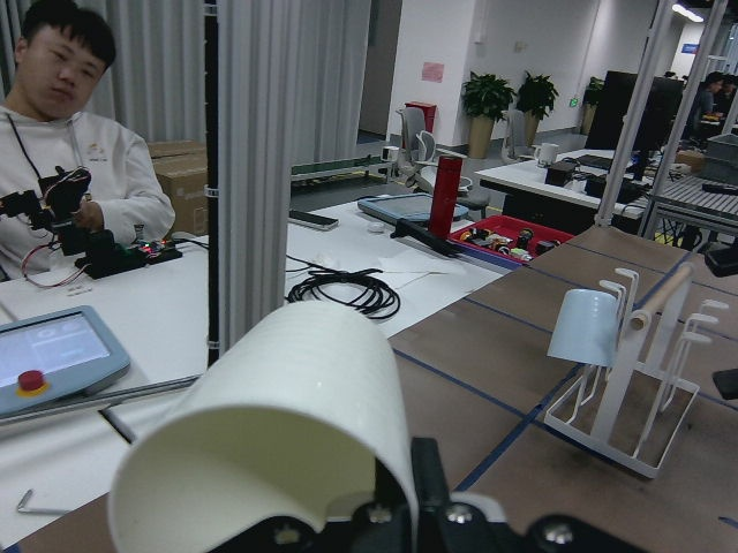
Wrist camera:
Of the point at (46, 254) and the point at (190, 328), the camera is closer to the point at (190, 328).
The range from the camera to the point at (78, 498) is 22.9 inches.
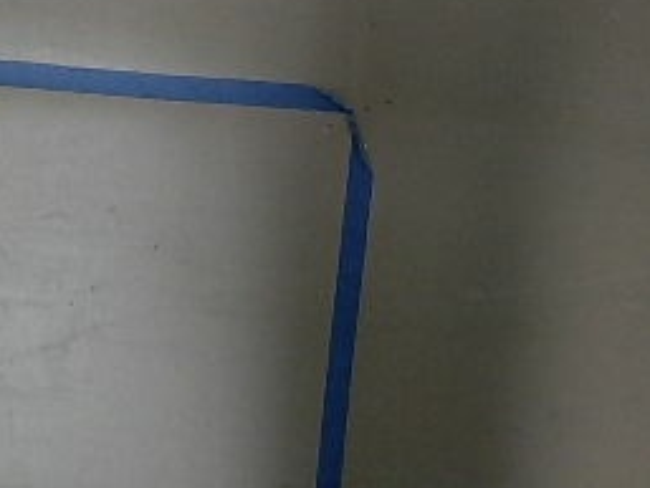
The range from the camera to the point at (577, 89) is 18.2 inches.
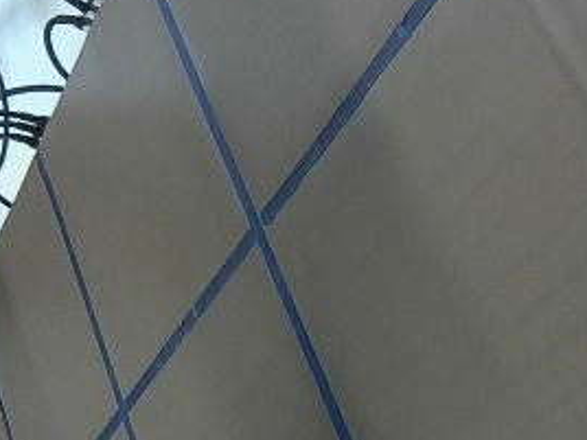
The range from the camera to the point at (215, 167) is 25.2 inches.
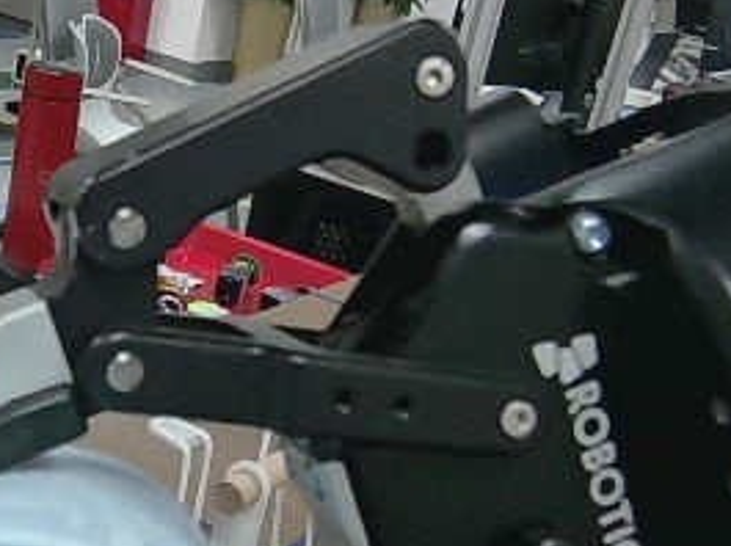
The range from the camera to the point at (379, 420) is 7.1 inches.
